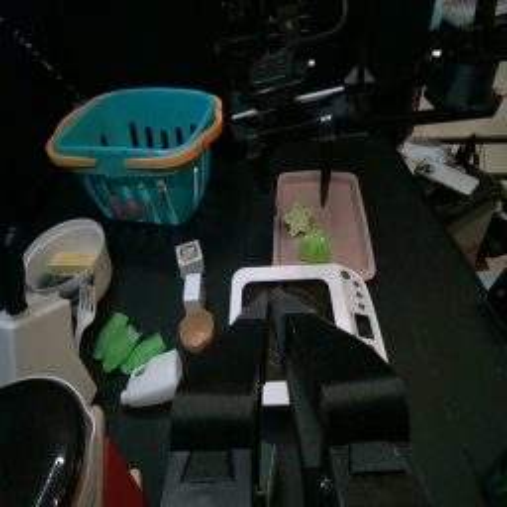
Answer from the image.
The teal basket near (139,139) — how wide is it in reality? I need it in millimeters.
Roughly 238 millimeters
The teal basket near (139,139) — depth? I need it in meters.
Roughly 0.574 meters
